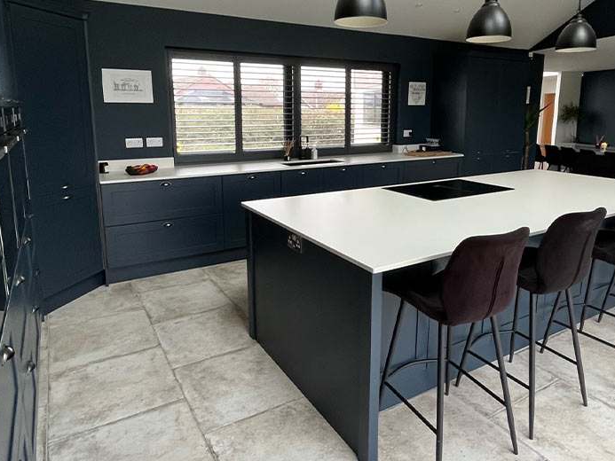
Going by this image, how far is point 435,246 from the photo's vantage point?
81.7 inches

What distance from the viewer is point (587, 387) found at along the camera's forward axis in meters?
2.54

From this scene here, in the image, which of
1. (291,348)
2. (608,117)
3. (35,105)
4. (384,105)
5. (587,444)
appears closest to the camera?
(587,444)

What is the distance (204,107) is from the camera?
499cm

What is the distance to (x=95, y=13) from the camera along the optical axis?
428 cm

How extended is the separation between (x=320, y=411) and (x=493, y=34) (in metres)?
2.59

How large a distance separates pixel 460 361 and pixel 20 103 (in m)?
3.16

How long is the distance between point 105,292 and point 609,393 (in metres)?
3.72

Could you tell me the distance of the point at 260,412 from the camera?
2406 mm

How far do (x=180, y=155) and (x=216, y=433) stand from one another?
11.0 feet

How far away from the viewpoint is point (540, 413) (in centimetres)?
234

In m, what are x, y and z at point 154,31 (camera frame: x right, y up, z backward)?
(-1.44, 1.88, -4.54)

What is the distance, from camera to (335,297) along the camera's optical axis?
2.18 m

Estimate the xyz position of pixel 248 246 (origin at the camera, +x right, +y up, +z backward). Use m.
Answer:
(-0.38, -0.11, -3.06)

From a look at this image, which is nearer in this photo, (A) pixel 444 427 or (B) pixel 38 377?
(A) pixel 444 427

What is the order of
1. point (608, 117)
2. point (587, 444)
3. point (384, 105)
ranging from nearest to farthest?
point (587, 444)
point (384, 105)
point (608, 117)

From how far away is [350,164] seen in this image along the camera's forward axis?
5262 millimetres

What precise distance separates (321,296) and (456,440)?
91 cm

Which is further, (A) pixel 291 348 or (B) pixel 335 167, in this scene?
(B) pixel 335 167

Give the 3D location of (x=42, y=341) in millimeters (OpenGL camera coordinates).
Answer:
(-1745, -734, -3193)

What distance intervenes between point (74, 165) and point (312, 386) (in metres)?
2.58

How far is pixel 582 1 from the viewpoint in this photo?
6.07 metres

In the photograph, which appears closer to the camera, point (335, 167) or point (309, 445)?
point (309, 445)
